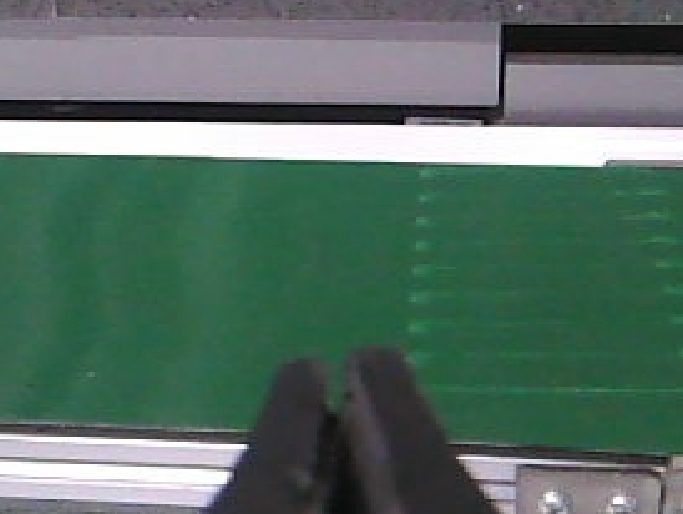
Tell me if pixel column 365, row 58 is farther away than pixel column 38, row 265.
yes
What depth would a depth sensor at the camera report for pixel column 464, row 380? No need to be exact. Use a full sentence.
Pixel column 464, row 380 appears at a camera distance of 0.33 m.
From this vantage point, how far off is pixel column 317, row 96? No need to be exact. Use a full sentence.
The range from the camera to pixel column 317, row 96 is 0.64 m.
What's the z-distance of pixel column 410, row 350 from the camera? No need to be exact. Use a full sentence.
Relative to the camera, pixel column 410, row 350 sits at a depth of 0.34 m.
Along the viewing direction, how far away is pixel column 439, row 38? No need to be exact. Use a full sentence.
From the lens, pixel column 439, row 38 is about 0.61 m away.
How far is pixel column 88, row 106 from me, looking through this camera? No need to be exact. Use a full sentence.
Pixel column 88, row 106 appears at a camera distance of 0.65 m.
